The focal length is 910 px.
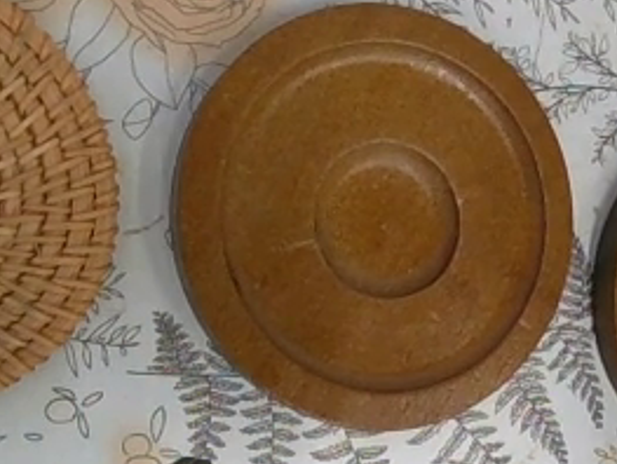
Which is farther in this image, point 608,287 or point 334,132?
point 608,287

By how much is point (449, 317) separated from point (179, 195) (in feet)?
0.251

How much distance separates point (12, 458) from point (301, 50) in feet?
0.390

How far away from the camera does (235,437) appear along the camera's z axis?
0.234 metres

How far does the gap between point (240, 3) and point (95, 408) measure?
0.106 metres

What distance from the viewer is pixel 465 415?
0.253 metres

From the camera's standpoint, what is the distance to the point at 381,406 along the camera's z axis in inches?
9.19

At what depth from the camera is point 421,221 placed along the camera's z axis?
24.5cm

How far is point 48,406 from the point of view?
22.3 cm

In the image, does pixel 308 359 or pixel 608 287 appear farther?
pixel 608 287

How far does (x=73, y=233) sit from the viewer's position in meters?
0.220

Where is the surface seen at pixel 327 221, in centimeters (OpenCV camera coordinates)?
(0.5, -0.2, 23.8)

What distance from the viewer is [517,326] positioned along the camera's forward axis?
0.246m

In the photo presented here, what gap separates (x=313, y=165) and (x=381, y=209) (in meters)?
0.022

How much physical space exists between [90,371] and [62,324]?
0.050 feet

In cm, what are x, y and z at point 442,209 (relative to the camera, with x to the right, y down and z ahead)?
(3.6, -0.6, 24.7)

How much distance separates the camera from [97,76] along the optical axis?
0.756 ft

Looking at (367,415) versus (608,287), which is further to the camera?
(608,287)

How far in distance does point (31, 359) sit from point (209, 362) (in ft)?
0.138

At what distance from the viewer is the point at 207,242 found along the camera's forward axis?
0.738 feet

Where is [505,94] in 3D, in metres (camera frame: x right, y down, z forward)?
(0.053, -0.037, 0.248)
